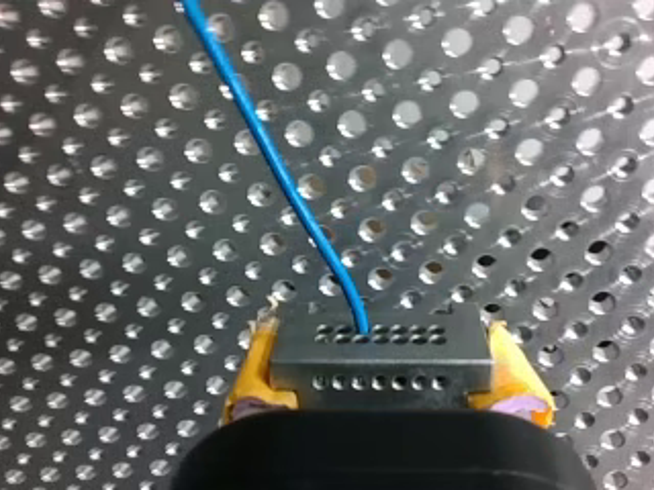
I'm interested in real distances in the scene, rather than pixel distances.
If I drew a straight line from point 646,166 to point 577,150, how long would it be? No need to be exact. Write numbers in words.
Twenty-four millimetres.
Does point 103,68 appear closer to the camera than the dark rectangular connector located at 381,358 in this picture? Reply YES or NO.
NO.
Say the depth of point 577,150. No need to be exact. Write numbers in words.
Two hundred seven millimetres.
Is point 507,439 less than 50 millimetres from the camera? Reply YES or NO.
NO.
